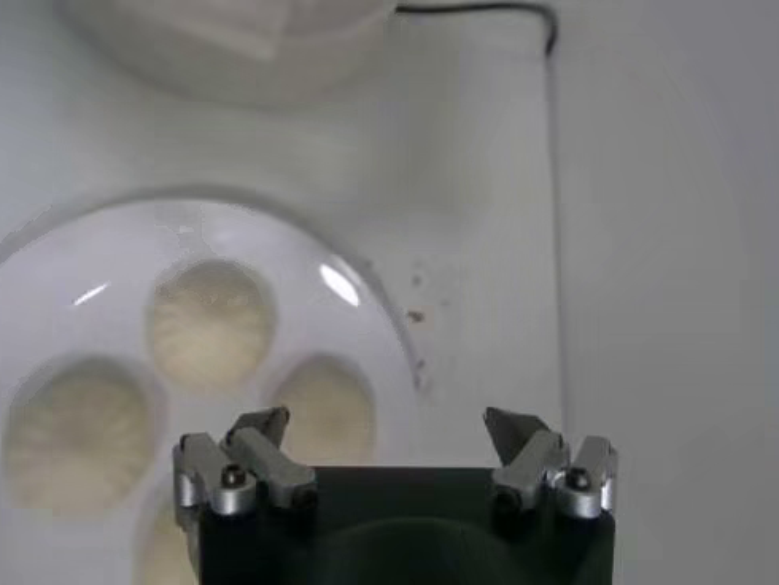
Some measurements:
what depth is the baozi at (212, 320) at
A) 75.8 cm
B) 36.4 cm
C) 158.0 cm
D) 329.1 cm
B
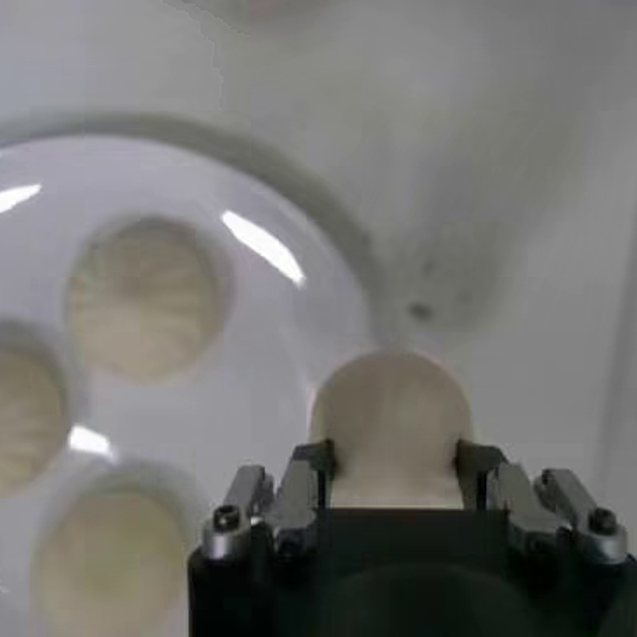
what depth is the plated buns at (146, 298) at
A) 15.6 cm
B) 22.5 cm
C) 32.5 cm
C
